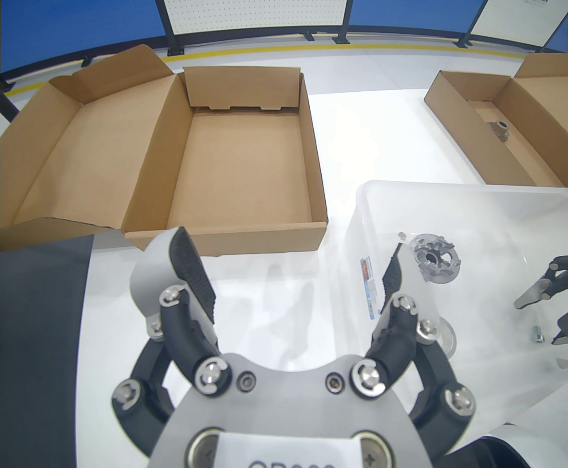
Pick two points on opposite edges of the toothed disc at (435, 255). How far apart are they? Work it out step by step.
Physical size: about 5.7 cm
Edge pixels: (426, 234), (447, 283)
Size in pixels = sqrt((447 - 426)^2 + (283 - 234)^2) = 53 px
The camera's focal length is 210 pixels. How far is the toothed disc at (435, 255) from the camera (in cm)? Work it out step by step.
Depth = focal length * physical size / size in pixels = 210 * 5.7 / 53 = 22.6 cm
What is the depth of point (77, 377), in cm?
21.8
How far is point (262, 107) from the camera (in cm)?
39.6
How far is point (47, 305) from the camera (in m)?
0.253
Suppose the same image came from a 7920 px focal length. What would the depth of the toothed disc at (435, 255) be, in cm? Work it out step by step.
Depth = focal length * physical size / size in pixels = 7920 * 5.7 / 53 = 851.8 cm
